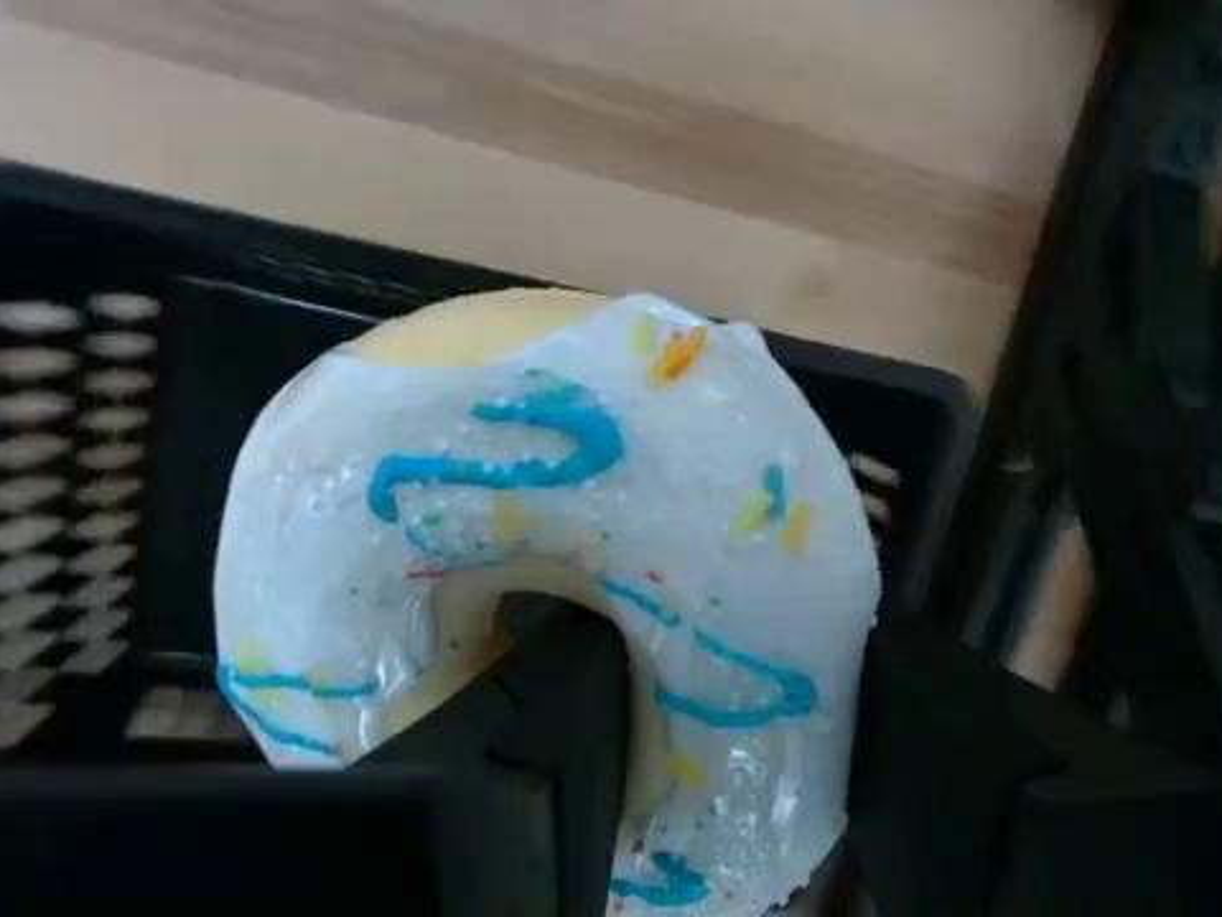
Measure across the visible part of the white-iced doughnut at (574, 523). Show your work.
Real size ≈ 6.9 cm
Edge pixels: (220, 544), (865, 640)
Apparent size = √((865 - 220)² + (640 - 544)²) = 652 px
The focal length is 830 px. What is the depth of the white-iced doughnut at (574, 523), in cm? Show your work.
Distance = focal length × real size / apparent size = 830 × 6.9 / 652 = 8.8 cm
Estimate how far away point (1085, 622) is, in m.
0.238
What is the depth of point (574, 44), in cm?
16.5
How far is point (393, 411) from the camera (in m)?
0.082
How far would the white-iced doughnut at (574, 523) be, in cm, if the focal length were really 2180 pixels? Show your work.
Distance = focal length × real size / apparent size = 2180 × 6.9 / 652 = 23.1 cm
